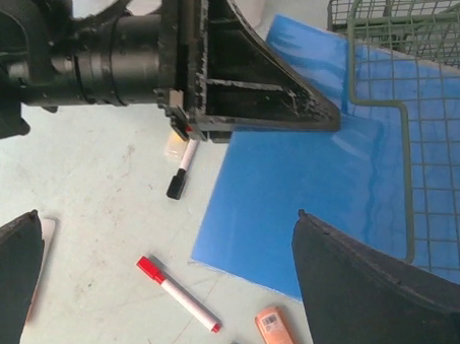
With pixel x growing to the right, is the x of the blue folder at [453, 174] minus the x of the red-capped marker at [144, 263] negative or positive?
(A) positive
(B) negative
(A)
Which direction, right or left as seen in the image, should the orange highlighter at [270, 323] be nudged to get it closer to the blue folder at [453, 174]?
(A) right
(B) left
(A)
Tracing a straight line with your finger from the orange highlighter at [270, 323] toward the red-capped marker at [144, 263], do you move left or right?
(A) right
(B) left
(B)
